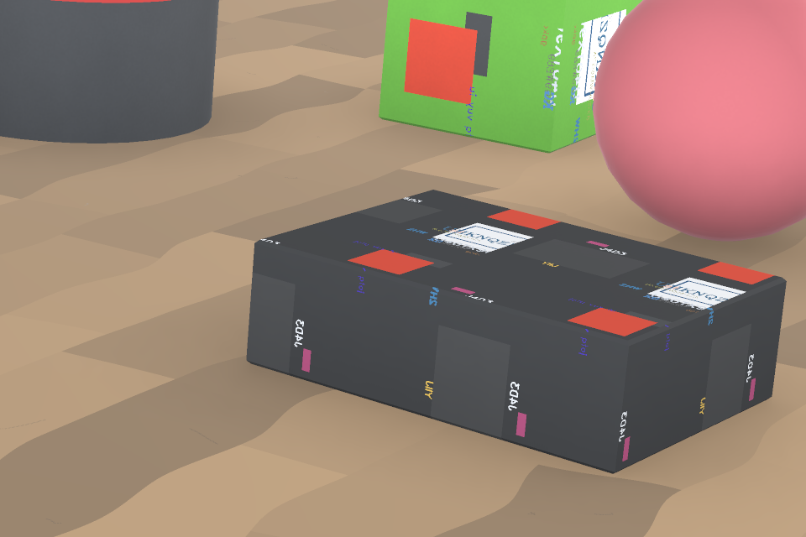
The camera's distance to the box at pixel (516, 325) comes out to 0.556 metres.
Measured in 3D, the distance from pixel (803, 90) to the box at pixel (516, 325) is 0.166 metres.
Seen from the camera, pixel (631, 86) lies at a depth of 0.702 metres.
